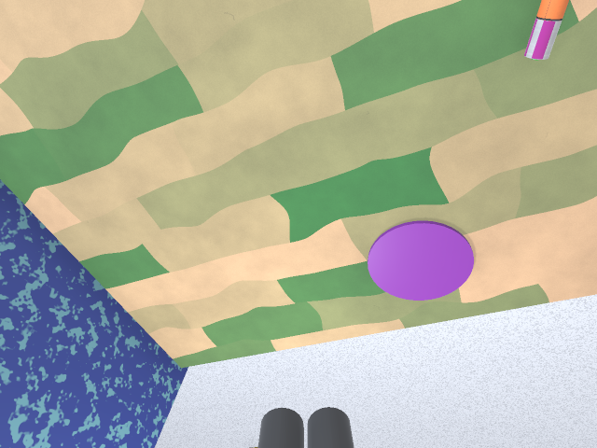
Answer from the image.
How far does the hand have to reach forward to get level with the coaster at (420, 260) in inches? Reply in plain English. The coaster at (420, 260) lies ahead of the gripper tips, along the gripper axis, by 10 in.
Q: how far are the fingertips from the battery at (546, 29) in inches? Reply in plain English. Measured from the fingertips, the battery at (546, 29) is 10 in away.
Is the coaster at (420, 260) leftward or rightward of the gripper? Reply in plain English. For alignment with the coaster at (420, 260), the direction of travel is right.
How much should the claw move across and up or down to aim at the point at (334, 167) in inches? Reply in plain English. In the wrist camera view, aligning the jaws with the point at (334, 167) takes a move of 1 in right and 2 in up.
